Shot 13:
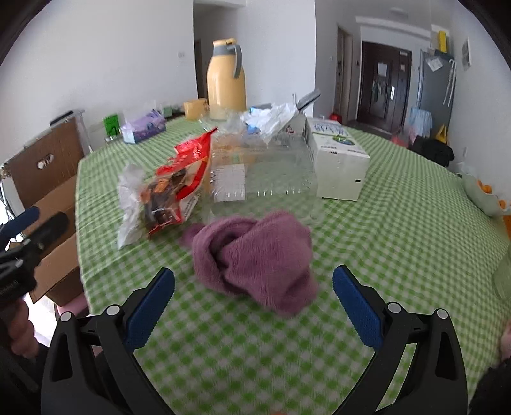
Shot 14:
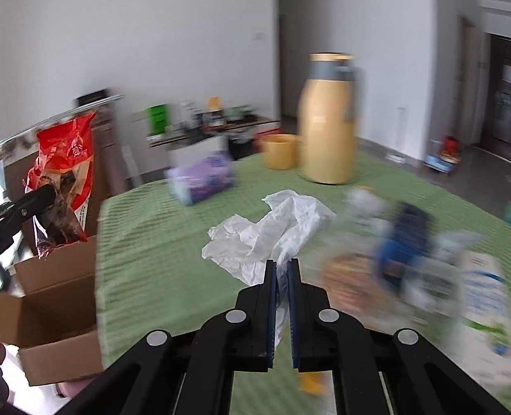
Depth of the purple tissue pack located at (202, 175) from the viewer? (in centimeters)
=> 55.3 centimetres.
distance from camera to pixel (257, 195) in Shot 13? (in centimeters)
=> 18.8 centimetres.
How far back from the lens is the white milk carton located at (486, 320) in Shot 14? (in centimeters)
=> 16.2 centimetres.
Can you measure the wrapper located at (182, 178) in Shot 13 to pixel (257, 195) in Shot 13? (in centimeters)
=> 8.6 centimetres.
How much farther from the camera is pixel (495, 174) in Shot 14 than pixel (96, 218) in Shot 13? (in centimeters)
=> 200.0 centimetres.
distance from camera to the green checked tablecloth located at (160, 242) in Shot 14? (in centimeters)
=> 44.7 centimetres.
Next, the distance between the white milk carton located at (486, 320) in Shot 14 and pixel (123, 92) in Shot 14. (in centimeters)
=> 266.3 centimetres.
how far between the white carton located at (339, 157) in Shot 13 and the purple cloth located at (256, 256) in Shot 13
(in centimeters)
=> 17.5 centimetres.
